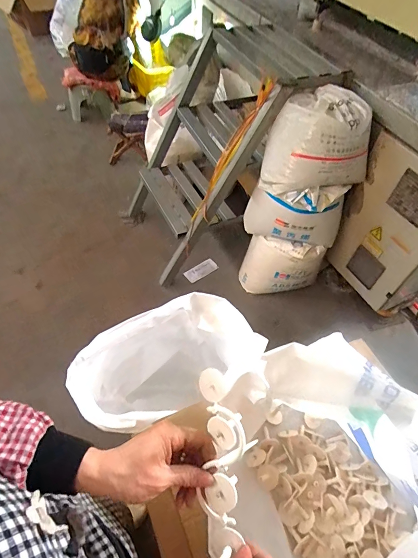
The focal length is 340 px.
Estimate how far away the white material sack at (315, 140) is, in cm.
107.2
